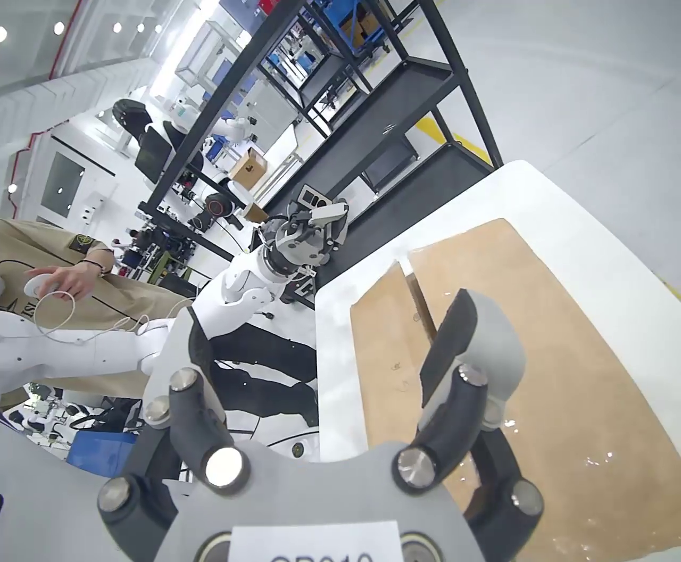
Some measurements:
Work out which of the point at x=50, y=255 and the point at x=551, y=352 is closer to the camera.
The point at x=551, y=352.
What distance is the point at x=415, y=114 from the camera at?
59.2 centimeters.
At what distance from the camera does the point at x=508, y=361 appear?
7.6 centimeters.
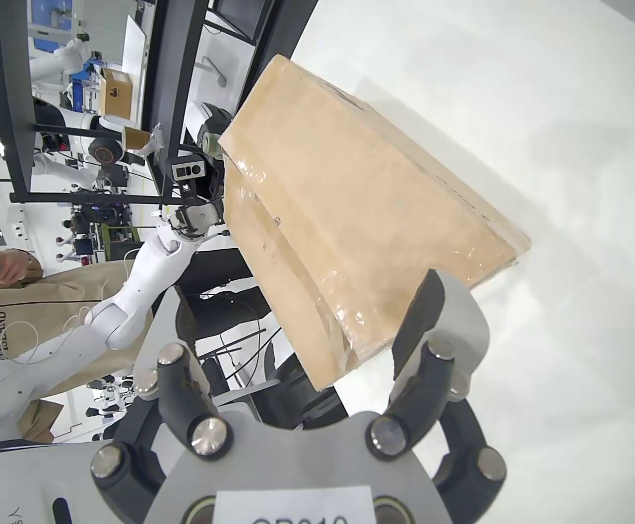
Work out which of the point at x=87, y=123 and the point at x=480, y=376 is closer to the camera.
The point at x=480, y=376.
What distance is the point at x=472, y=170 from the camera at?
27.2 centimeters.
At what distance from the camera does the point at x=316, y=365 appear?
26.1 centimeters.
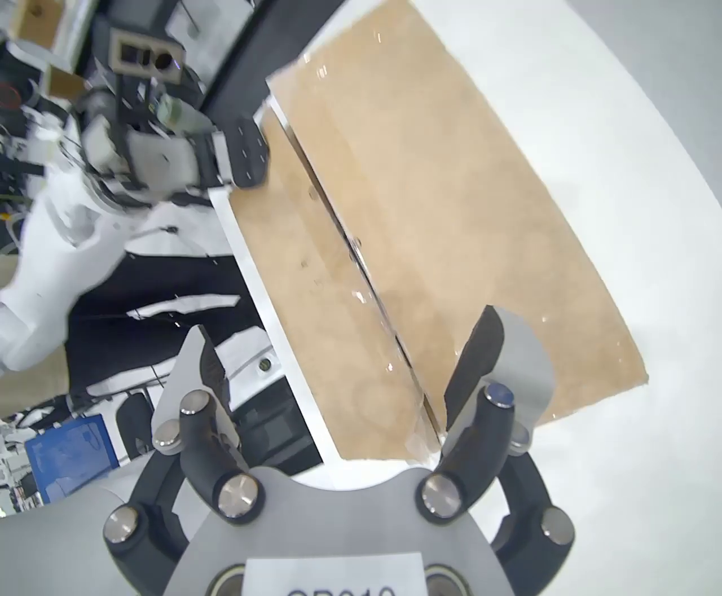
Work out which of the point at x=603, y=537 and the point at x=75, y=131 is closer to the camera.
The point at x=75, y=131.
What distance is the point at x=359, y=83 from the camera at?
20.4 centimeters.
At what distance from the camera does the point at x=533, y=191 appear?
16.0 centimeters.
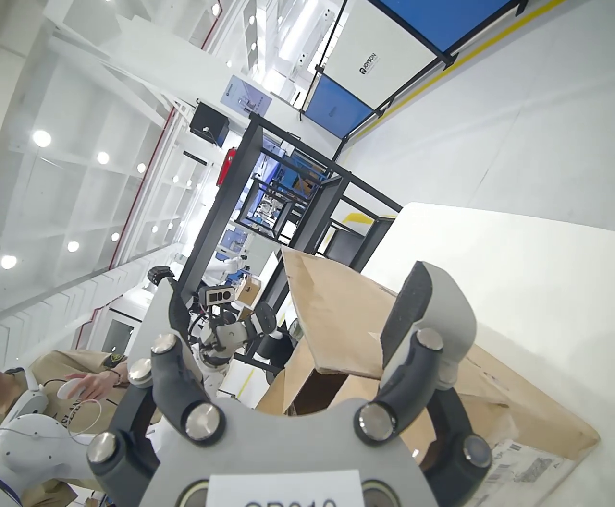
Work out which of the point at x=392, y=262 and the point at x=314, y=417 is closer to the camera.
The point at x=314, y=417.
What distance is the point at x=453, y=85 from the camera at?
182.9 centimeters.
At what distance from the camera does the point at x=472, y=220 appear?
40.2 centimeters.
